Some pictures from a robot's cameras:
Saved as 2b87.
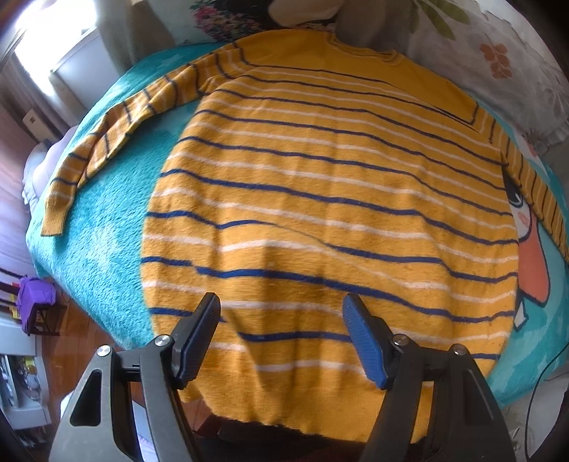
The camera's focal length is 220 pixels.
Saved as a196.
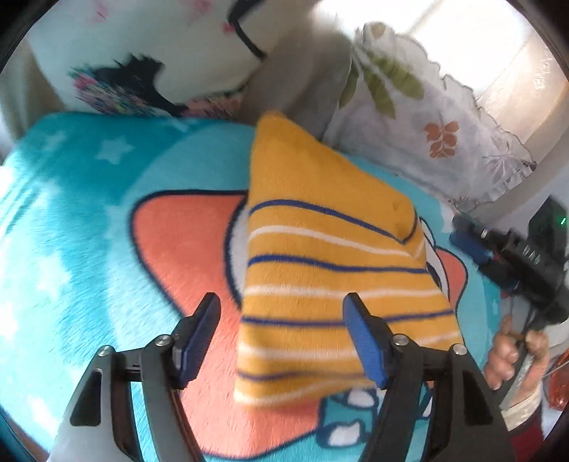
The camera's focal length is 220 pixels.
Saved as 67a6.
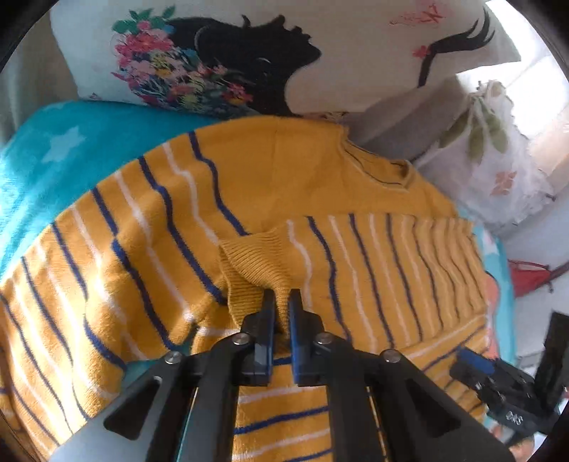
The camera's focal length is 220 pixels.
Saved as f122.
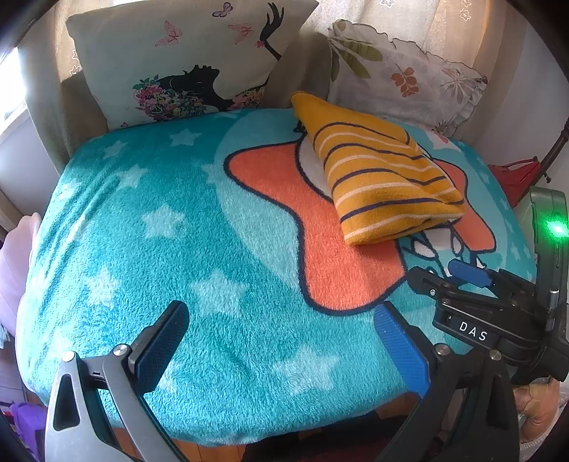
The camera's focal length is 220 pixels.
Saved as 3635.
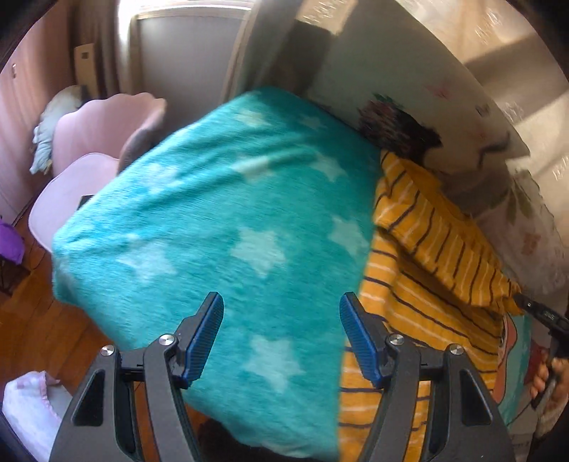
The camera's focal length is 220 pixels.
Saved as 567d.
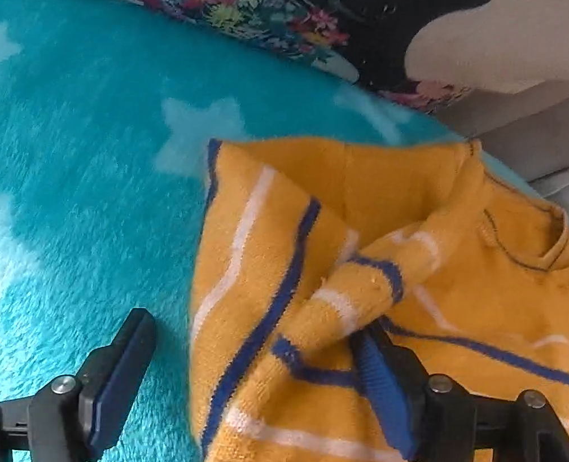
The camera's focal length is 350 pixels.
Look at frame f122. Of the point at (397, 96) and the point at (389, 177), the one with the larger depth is the point at (397, 96).
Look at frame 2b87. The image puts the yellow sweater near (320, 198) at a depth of 0.172 meters.
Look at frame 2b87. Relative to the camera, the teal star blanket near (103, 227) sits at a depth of 0.179 meters.
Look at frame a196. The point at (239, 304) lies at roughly 0.193 meters from the camera.
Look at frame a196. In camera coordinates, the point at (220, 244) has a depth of 0.210 meters.
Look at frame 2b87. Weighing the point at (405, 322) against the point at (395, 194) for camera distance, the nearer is the point at (405, 322).
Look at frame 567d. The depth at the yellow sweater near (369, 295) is 0.104 meters.
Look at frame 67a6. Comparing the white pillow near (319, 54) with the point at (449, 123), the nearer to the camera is the white pillow near (319, 54).
